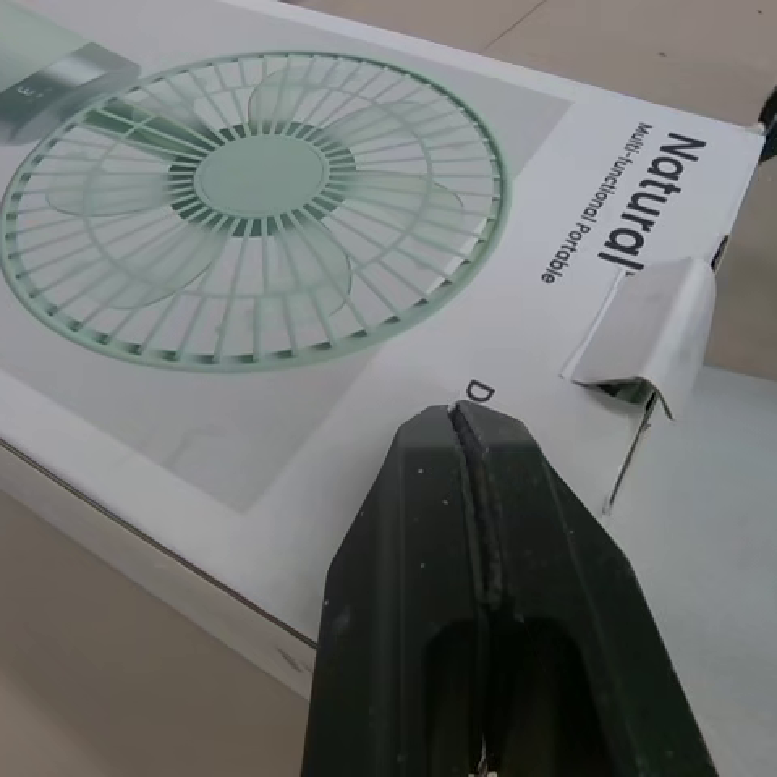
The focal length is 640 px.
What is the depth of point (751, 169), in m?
0.141
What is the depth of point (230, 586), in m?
0.084
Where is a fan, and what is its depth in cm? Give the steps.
Location: (253, 211)
Edge pixels: (0, 212), (504, 212)
Apparent size = 504 - 0 = 504 px
Real size: about 10.3 cm
Distance = focal length * real size / apparent size = 640 * 10.3 / 504 = 13.1 cm
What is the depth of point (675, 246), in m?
0.125
